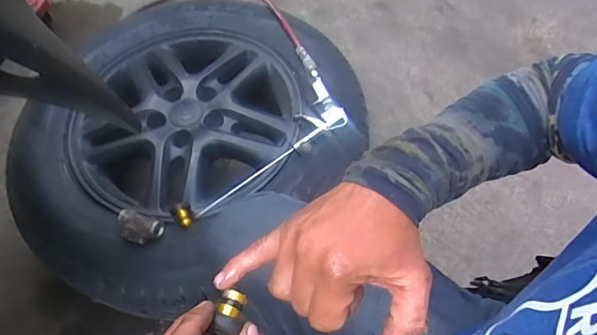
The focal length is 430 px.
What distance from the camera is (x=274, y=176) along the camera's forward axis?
724mm

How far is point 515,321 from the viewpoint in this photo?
0.981ft

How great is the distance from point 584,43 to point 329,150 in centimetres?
87.2

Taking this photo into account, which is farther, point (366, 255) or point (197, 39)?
point (197, 39)

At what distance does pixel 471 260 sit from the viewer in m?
0.862

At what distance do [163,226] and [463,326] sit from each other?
0.471m

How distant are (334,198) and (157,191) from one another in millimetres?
513

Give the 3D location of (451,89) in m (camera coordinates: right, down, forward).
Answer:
(0.392, -0.200, 1.087)

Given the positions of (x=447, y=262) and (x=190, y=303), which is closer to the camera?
(x=190, y=303)

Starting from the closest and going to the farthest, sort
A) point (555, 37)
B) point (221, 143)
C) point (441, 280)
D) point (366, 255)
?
point (366, 255) < point (441, 280) < point (221, 143) < point (555, 37)

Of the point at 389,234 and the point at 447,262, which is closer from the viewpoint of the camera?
the point at 389,234

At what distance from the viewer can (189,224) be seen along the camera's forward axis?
2.279 ft

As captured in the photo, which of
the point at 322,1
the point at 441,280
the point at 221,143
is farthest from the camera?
the point at 322,1

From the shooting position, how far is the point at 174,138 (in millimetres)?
800

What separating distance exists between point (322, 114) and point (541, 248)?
0.528 m

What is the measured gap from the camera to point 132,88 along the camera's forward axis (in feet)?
2.975

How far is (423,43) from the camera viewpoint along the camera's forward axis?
3.901 ft

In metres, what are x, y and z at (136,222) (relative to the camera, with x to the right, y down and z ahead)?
(-0.252, 0.085, 0.670)

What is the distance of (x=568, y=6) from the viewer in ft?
3.862

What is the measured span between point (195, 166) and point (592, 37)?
3.576 feet

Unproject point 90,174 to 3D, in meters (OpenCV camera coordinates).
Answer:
(-0.374, 0.012, 0.774)

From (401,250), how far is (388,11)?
1.144m

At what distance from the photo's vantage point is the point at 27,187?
75.1 centimetres
